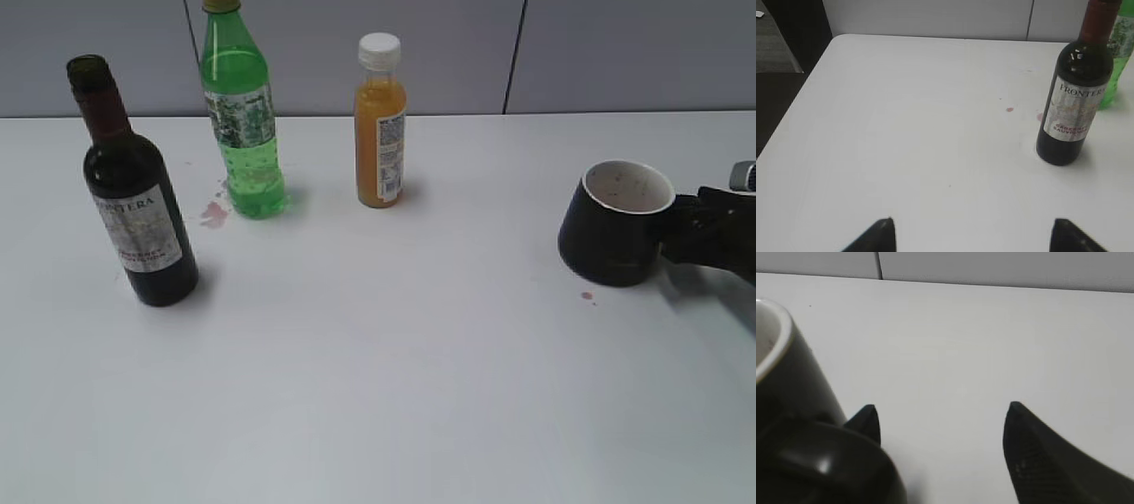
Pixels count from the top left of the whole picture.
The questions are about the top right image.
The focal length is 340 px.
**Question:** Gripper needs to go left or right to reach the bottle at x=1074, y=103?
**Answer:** For the bottle at x=1074, y=103, it's right.

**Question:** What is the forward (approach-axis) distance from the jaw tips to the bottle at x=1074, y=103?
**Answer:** 10.6 in from the fingertips.

